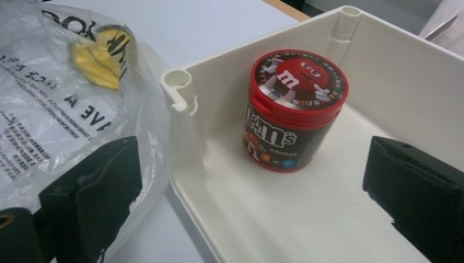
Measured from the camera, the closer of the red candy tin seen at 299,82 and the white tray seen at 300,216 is the red candy tin.
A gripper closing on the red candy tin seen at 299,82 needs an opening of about 0.059 meters.
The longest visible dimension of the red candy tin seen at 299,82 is 0.091 meters.
